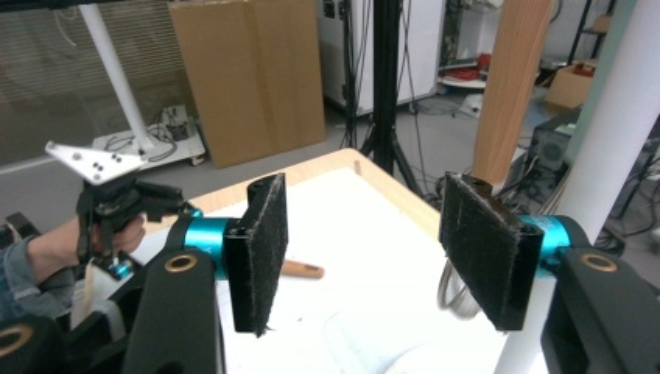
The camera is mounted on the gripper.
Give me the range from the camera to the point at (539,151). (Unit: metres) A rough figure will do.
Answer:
Approximately 1.5 m
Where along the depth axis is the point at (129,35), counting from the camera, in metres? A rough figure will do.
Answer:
Approximately 2.1 m
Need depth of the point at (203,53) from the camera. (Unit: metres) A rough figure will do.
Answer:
Approximately 1.7 m
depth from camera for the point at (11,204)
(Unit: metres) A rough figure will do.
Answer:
Approximately 1.9 m
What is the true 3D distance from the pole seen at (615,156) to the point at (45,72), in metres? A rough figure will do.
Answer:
Approximately 2.8 m
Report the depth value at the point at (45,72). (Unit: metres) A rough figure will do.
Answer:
Approximately 2.1 m
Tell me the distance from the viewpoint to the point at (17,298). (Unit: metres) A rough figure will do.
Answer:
Approximately 0.4 m
